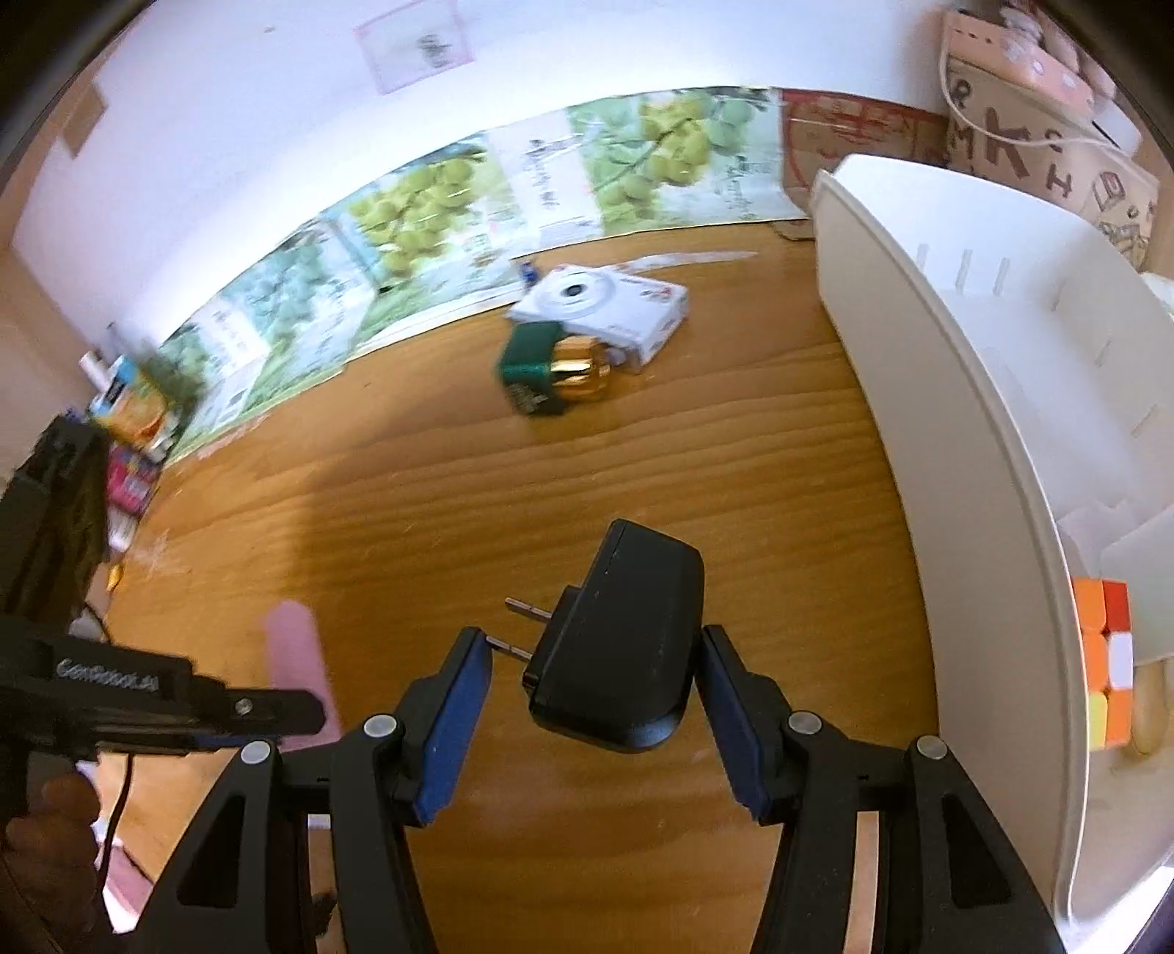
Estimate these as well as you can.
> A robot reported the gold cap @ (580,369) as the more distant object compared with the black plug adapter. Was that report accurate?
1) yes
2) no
1
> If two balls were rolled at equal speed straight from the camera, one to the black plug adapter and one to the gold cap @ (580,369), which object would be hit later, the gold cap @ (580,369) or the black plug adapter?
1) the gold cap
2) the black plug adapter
1
